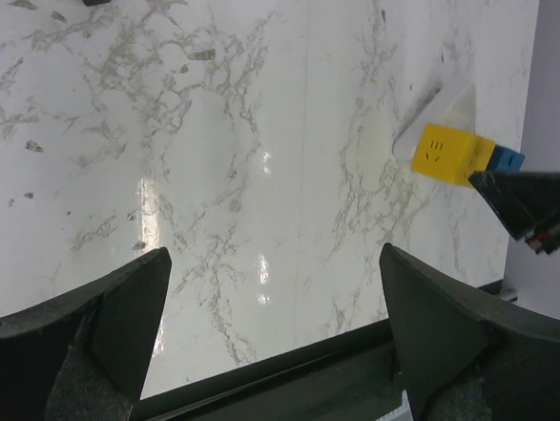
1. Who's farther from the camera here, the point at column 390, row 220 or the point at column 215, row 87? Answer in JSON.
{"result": "point at column 390, row 220"}
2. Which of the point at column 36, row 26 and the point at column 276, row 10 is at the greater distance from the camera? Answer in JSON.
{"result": "point at column 276, row 10"}
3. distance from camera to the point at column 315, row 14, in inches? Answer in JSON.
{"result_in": 14.7}
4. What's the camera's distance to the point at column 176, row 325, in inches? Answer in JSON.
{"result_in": 13.2}
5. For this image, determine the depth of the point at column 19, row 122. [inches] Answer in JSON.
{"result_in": 9.7}
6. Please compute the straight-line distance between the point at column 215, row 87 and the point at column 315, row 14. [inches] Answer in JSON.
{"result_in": 5.4}
